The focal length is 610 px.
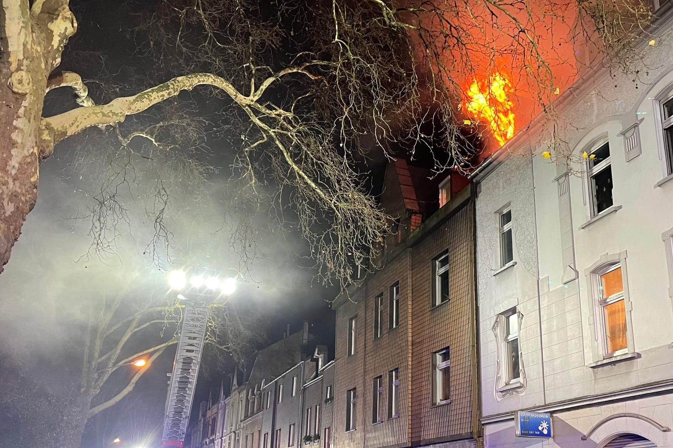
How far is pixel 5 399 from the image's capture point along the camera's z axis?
31286mm

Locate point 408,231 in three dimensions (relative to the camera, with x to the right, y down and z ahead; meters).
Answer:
(2.30, 0.23, 19.53)

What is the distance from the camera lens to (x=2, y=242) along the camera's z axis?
5.48 meters

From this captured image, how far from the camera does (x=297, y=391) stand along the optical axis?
1246 inches

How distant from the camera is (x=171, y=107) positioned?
10.1 m

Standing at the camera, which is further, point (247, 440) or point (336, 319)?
point (247, 440)

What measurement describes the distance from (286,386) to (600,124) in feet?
86.6

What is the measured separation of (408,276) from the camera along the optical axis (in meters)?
18.6

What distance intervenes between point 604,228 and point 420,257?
25.8ft

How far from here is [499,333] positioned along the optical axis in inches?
540

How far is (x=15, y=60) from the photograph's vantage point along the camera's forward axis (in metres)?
6.00

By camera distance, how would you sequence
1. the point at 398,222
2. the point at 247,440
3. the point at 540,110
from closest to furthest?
the point at 540,110 < the point at 398,222 < the point at 247,440

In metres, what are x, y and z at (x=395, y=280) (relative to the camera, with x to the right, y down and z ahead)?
(1.91, 1.83, 19.69)

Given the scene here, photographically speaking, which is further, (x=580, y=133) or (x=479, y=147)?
(x=479, y=147)

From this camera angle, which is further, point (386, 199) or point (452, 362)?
point (386, 199)

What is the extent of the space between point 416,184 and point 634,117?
10.8 m

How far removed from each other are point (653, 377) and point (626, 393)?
0.56m

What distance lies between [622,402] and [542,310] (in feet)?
9.33

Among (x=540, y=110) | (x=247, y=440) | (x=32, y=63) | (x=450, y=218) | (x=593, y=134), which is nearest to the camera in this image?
(x=32, y=63)

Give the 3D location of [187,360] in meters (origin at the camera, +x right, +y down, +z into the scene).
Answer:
(-5.29, 4.84, 21.65)

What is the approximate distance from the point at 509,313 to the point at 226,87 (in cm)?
848

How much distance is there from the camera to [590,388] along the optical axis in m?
10.4

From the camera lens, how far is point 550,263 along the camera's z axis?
12.2 metres
